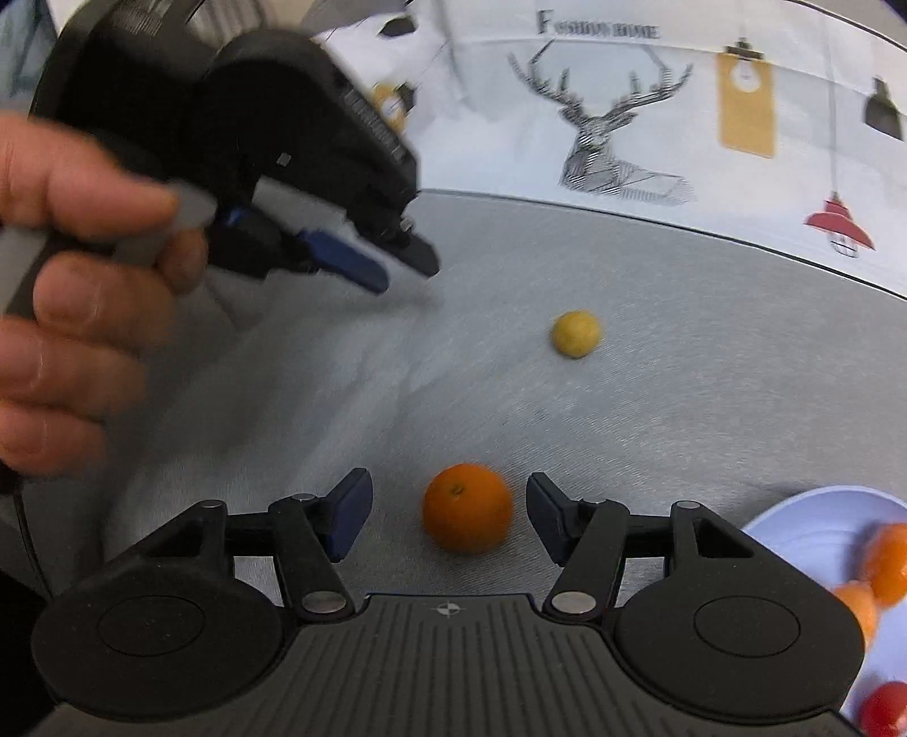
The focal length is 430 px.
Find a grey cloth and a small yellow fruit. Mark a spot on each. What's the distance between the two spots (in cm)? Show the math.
Grey cloth: at (680, 369), depth ≈ 21.1 cm
Small yellow fruit: at (574, 334), depth ≈ 22.2 cm
Difference in the image plane ≈ 6.3 cm
Depth difference = 22.2 - 21.1 = 1.1 cm
Straight-line distance = √(difference in the image plane² + depth difference²) = √(6.3² + 1.1²) = 6.4 cm
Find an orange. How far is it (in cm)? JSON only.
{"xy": [467, 515], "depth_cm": 16.1}
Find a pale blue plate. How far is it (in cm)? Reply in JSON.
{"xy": [804, 516], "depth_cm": 13.0}
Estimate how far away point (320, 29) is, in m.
0.48
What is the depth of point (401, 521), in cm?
18.9
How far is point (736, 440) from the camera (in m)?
0.18
